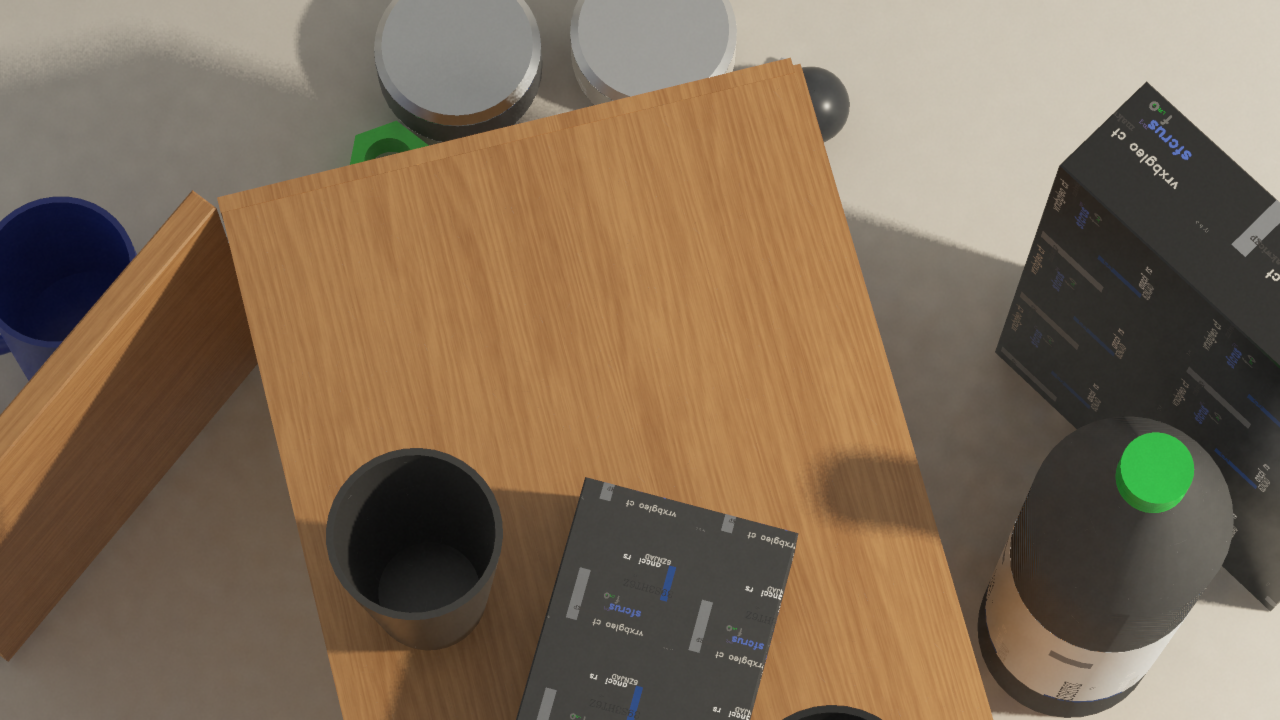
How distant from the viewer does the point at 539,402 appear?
151.5 cm

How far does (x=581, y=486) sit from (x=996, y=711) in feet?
1.01

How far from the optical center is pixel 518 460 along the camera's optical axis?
1507mm

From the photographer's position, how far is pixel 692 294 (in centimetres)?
152.9

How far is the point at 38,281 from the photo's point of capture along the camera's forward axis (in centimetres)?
174.6

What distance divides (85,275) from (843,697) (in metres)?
0.50

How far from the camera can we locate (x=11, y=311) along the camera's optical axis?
5.658 feet

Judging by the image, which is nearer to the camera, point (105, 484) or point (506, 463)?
point (506, 463)

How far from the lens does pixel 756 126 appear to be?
1.55 m

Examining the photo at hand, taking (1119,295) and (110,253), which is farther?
(110,253)

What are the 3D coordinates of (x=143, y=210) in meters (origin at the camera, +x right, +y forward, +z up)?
(-0.254, 1.778, 0.076)

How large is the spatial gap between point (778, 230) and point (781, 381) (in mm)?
70

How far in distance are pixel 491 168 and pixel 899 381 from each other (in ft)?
0.99

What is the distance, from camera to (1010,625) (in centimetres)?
161.0

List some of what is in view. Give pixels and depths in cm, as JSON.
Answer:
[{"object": "can", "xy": [649, 44], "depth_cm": 176.7}]

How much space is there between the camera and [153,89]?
1.80m

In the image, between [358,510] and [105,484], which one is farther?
[105,484]

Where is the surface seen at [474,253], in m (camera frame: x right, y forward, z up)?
(-0.073, 1.534, 0.047)
